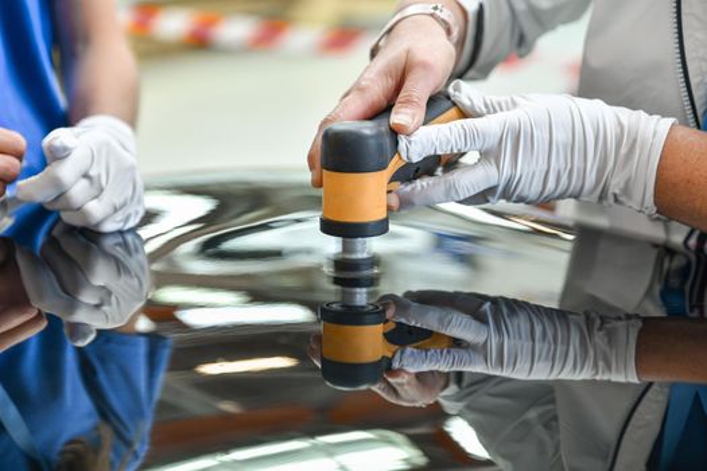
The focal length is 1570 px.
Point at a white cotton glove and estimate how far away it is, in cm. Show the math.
Pixel: (539, 151)
Edges: (401, 151), (660, 151)
Span in the image = 660 - 401 = 259 px
Physical span ≈ 20.0 cm
Depth = focal length · physical span / span in the image = 1570 · 20.0 / 259 = 121.2 cm
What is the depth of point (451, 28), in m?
1.361
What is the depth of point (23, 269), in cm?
115.8
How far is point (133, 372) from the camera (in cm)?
95.5
